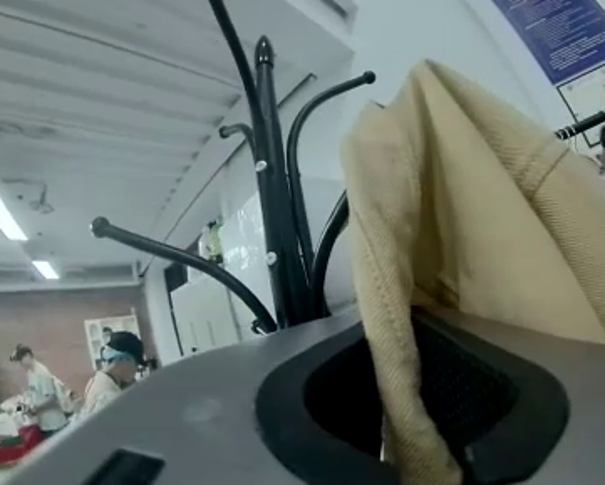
Taking depth into account, pixel 320,165 and pixel 584,24 are 1.174 metres apart.
Looking through the camera, pixel 320,165 is about 1.157 metres away.
The camera is separated from pixel 584,24 by 0.239 metres.
From the viewpoint of this photo, pixel 491,57 is 0.502 metres away.
The distance separating pixel 491,57 and pixel 190,232 is roughly 3.220 metres.
In the comparison between pixel 491,10 and pixel 212,141, the closer to the camera is pixel 491,10.
Pixel 186,128 sits 1.760 metres from the camera.
